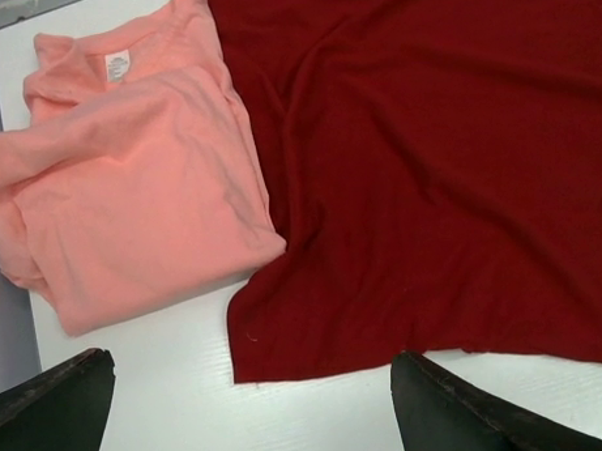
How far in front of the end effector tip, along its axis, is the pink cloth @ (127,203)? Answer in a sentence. In the pointing direction, the distance still to close between the jaws and the pink cloth @ (127,203) is 25.8 cm.
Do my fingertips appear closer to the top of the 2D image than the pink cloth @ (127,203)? No.
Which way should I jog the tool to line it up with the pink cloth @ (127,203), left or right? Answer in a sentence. To bring the tool in line with the pink cloth @ (127,203), nudge it left.
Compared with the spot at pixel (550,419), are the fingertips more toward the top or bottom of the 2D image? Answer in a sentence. The fingertips are closer to the top edge than the spot at pixel (550,419).
